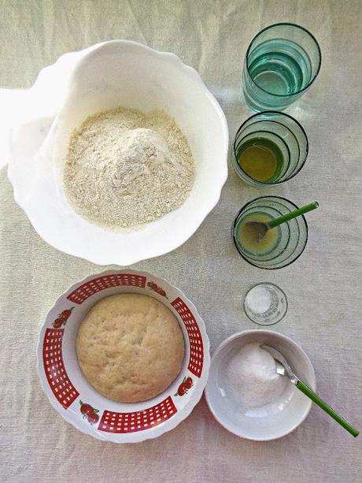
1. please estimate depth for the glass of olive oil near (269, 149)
71.9 cm.
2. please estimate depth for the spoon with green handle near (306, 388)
65.4 cm.
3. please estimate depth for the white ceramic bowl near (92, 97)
65.9 cm.
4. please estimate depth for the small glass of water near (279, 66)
71.9 cm.
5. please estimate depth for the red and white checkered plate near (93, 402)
67.2 cm.
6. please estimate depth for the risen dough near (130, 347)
66.9 cm.
